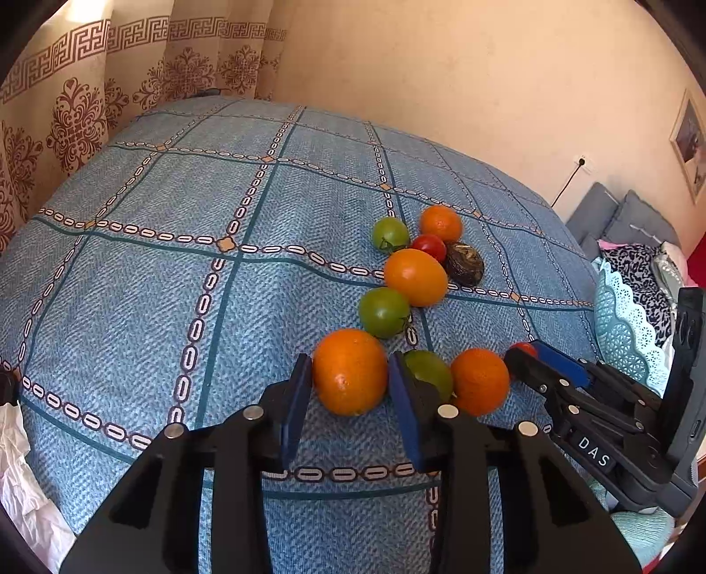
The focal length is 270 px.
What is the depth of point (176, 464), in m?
0.048
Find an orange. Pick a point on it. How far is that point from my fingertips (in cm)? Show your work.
Where the fingertips would meet: pixel (349, 362), depth ≈ 13.1 cm
Orange: pixel (351, 371), depth ≈ 11.1 cm
Forward = object depth - fingertip depth = 11.1 - 13.1 = -2.0 cm
Right of the fingertips ≈ 0.1 cm
Down from the fingertips ≈ -0.1 cm
Straight-line distance = sqrt(forward^2 + right^2 + down^2) = sqrt((-2.0)^2 + 0.1^2 + (-0.1)^2) = 2.0 cm
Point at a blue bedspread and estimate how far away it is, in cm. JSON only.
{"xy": [177, 265], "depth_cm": 14.3}
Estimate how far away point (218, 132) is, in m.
0.258
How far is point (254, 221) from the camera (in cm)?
18.5
